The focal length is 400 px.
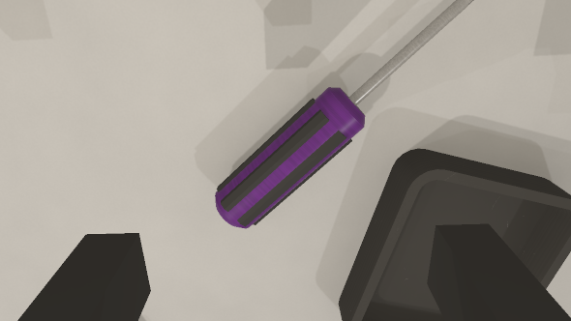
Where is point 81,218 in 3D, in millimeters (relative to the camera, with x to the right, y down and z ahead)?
(-91, 26, 178)

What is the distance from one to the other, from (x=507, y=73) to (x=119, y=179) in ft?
0.545

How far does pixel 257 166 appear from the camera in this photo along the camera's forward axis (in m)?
0.153

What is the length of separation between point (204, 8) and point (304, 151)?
0.063 m

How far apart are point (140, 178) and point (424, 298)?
149 millimetres

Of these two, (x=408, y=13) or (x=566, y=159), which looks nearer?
(x=408, y=13)

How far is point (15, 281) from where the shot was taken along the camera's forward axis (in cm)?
19.0

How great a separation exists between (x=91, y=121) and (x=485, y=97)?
160 millimetres

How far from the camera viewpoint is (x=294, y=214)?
18.2 centimetres

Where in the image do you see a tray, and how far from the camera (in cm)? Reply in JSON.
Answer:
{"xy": [449, 205], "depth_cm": 17.9}

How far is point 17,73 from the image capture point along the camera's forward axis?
15.2 cm

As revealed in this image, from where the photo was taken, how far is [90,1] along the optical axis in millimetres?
143

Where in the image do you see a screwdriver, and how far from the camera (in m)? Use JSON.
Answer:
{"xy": [312, 137], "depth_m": 0.145}

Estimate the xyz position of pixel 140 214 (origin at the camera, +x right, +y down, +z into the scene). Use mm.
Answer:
(-65, 24, 178)

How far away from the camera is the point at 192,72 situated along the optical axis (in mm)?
155

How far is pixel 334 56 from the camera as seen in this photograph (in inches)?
6.07

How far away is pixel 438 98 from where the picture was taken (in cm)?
16.2
